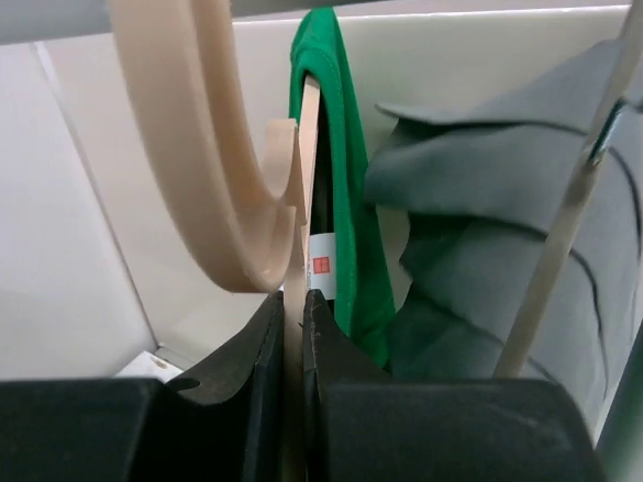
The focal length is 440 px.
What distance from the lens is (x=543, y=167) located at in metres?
0.243

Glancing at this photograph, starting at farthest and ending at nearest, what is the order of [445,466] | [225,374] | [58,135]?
[58,135] > [225,374] > [445,466]

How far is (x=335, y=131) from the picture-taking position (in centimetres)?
17.8

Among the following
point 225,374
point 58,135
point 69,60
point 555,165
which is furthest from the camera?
point 58,135

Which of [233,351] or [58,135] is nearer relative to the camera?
[233,351]

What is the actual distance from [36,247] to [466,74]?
0.616m

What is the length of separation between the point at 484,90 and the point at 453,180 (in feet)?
0.301

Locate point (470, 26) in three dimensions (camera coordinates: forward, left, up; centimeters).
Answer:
(29.5, -10.1, 14.5)

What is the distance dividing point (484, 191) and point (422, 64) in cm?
12.4

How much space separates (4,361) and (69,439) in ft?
2.458

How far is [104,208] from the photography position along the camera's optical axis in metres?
0.690

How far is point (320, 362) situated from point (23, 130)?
0.648 m

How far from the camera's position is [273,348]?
9.3cm

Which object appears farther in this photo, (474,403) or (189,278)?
(189,278)

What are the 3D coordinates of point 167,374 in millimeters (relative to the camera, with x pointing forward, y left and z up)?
(765, 275, -239)

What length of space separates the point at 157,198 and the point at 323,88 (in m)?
0.491

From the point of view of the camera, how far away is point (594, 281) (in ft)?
0.806

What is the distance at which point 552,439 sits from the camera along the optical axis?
0.105 feet

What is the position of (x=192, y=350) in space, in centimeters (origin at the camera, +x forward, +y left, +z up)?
(78.8, 23.6, -20.1)

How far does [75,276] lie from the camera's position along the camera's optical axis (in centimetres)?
67.9

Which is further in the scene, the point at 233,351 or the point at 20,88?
the point at 20,88

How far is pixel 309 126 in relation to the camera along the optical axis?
0.523 ft

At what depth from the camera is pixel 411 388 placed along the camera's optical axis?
34 mm
